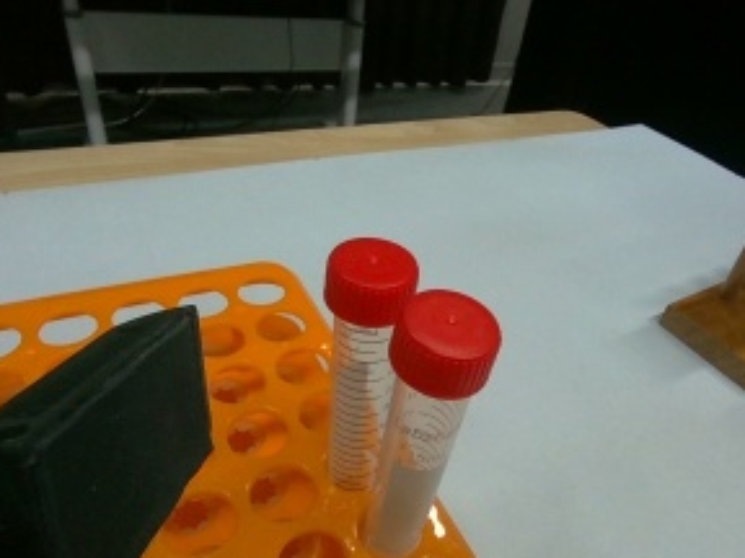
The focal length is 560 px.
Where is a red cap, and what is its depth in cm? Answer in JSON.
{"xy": [448, 337], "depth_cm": 10.6}
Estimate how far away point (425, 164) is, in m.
0.458
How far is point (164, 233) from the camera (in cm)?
32.4
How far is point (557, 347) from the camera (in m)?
0.305
